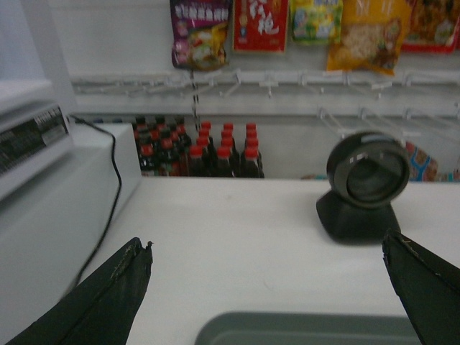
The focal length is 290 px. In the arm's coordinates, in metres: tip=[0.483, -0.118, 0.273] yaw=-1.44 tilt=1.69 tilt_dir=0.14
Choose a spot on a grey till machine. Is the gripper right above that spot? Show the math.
Grey till machine: pixel (43, 180)
Going straight down, the gripper lands: below the image
Error right in the image ≈ -0.207 m
Error up in the image ≈ 0.197 m
Image right, in the arm's axes = (cos(yaw), sin(yaw)) = (cos(-1.44), sin(-1.44)) = (0.130, -0.991)
Image up, in the arm's axes = (-sin(yaw), cos(yaw)) = (0.991, 0.130)
Move = error right * image right + error up * image up = -0.207 * (0.130, -0.991) + 0.197 * (0.991, 0.130) = (0.168, 0.231) m
Goal = tip + move = (0.483, -0.118) + (0.168, 0.231) = (0.651, 0.113) m
Length of the move = sqrt(0.168^2 + 0.231^2) = 0.286 m
Lined up (within 0.02 m)? 0.286 >= 0.02, so no
